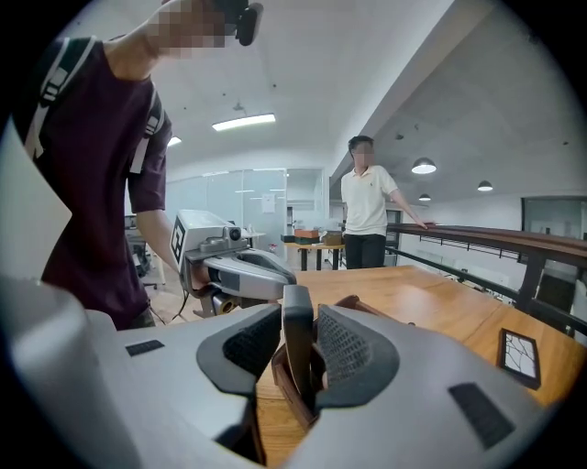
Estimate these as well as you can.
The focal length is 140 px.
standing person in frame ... yes
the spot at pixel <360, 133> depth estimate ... 1.7 m
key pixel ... key not visible
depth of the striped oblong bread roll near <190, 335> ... not in view
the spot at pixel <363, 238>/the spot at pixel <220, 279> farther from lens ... the spot at pixel <363, 238>
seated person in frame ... no
